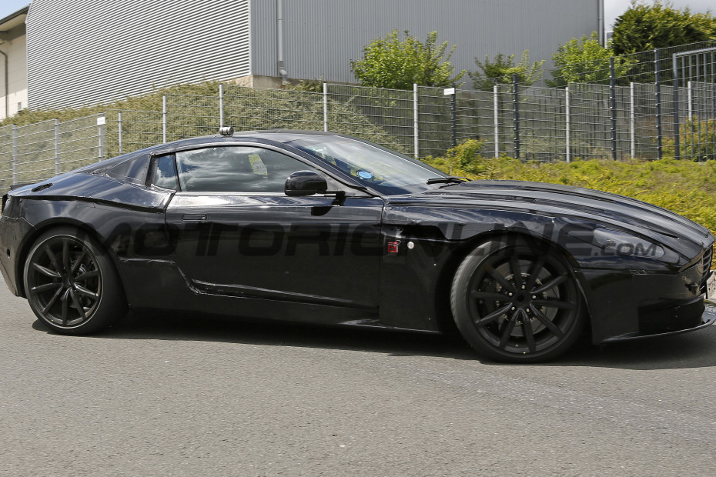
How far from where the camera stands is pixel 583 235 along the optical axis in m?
4.61

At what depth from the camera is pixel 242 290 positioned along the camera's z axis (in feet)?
17.8

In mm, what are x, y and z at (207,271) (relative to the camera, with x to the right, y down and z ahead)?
(-953, 207, 5517)

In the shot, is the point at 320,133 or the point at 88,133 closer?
the point at 320,133

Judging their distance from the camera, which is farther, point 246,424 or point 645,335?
point 645,335

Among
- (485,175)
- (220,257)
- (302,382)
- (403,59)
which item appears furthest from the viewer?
(403,59)

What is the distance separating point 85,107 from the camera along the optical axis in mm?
32395

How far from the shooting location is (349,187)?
5.26m

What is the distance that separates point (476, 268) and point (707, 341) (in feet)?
5.42

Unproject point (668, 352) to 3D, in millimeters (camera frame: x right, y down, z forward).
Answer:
(1779, 655, 4989)

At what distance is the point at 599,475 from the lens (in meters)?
3.14

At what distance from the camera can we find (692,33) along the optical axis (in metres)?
36.6

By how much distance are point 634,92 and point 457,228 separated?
557 inches

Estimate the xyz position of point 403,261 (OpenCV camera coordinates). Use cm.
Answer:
(26, 13, 496)

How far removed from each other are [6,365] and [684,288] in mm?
3834

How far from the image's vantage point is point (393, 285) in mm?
4980

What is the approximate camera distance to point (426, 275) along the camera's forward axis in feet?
16.1

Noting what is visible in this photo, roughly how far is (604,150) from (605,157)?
2.54 ft

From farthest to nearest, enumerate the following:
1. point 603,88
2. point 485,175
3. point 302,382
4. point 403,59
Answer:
point 403,59 > point 603,88 > point 485,175 > point 302,382

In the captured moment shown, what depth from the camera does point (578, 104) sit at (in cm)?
2013

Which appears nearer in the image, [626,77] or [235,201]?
[235,201]

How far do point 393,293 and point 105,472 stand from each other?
2.13m

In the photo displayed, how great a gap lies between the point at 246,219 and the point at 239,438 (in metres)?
2.02
